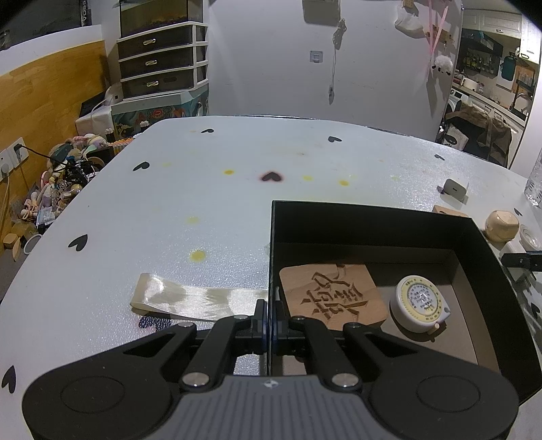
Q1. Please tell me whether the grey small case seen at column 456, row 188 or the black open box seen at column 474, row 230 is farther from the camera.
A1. the grey small case

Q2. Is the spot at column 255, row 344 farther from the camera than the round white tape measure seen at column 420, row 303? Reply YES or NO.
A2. NO

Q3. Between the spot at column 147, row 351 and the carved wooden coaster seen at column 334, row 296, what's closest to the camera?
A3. the spot at column 147, row 351

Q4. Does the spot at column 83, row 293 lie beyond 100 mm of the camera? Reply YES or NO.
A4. YES

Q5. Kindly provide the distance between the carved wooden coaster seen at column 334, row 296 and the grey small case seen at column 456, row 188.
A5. 325 mm

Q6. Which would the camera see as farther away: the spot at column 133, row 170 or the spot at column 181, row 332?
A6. the spot at column 133, row 170

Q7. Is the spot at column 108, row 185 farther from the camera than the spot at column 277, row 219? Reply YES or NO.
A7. YES

